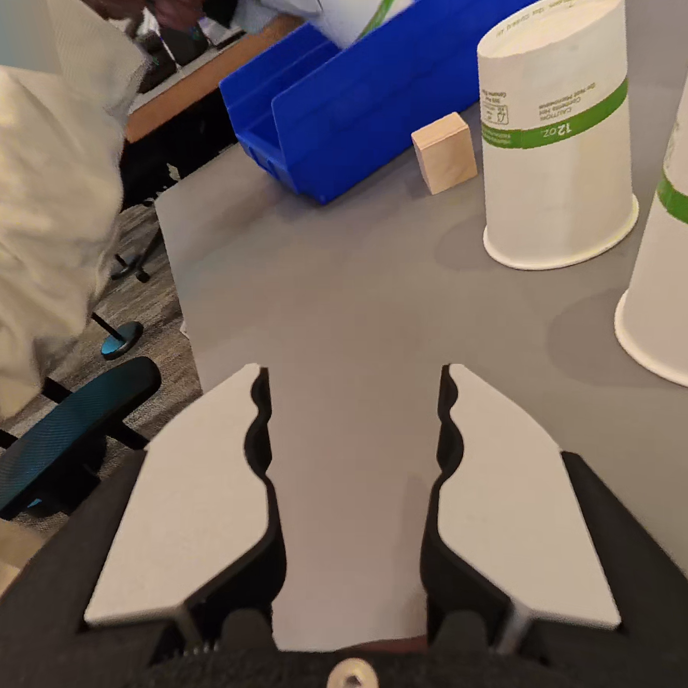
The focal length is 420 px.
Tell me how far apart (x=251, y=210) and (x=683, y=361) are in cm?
46.2

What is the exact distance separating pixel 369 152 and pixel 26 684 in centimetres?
44.8

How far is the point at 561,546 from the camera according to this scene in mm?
65

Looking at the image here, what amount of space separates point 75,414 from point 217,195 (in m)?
0.340

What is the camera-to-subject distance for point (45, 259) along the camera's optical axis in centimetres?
40.0

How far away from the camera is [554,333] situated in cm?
22.3

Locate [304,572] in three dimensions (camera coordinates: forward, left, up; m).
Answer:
(0.187, 0.019, -0.110)

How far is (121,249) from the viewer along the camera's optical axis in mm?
3130

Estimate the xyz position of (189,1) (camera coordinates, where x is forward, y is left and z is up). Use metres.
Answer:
(0.380, 0.122, 0.268)

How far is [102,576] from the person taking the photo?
2.44 inches

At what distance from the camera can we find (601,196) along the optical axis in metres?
0.233

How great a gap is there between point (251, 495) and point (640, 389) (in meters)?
0.184

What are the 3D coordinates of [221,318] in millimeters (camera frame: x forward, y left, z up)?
(385, 109, 19)

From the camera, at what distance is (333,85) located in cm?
38.3

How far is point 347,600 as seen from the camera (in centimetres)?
17.0

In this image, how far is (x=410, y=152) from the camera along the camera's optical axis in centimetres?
44.6
